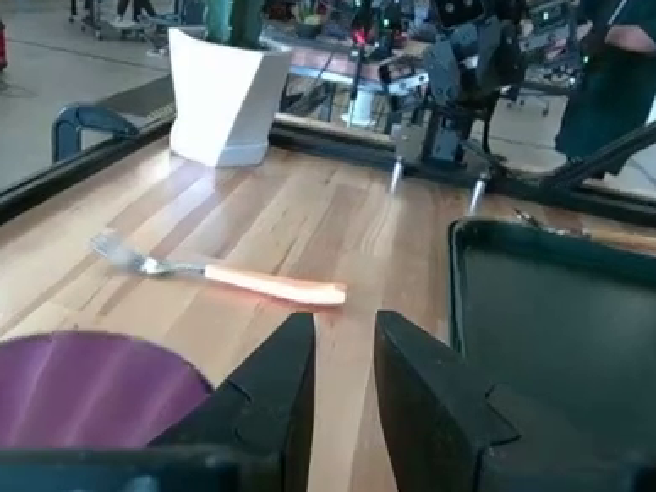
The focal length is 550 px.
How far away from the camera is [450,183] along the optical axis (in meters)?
0.74

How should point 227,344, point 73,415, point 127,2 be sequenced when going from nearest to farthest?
point 73,415, point 227,344, point 127,2

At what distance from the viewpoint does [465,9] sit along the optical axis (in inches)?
20.93

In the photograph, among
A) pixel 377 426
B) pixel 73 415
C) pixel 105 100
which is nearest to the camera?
pixel 73 415

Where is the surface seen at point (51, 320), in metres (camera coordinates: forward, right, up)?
(0.350, -0.182, -0.049)

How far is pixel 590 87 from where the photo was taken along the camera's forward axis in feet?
5.96

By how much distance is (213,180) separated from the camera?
612 millimetres

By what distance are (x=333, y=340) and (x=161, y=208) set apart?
0.787 ft

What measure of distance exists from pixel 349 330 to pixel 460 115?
0.41 meters

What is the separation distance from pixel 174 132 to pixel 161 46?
5.41 meters

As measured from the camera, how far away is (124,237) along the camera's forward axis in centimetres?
46.2

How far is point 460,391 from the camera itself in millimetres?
73

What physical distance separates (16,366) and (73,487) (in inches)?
5.82

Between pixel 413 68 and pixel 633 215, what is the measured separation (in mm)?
375

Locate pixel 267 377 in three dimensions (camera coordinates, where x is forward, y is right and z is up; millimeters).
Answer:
(75, -8, -18)

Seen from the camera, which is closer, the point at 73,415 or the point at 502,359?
the point at 73,415

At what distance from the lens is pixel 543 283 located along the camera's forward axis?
521 mm

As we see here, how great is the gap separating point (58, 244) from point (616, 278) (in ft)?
1.71

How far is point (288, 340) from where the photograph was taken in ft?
0.29

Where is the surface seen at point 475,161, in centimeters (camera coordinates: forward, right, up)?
(74.0, 19.6, 11.3)

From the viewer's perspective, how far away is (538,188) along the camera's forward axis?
0.73m

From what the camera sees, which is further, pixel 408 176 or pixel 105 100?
pixel 105 100

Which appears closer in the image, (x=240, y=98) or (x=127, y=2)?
(x=240, y=98)
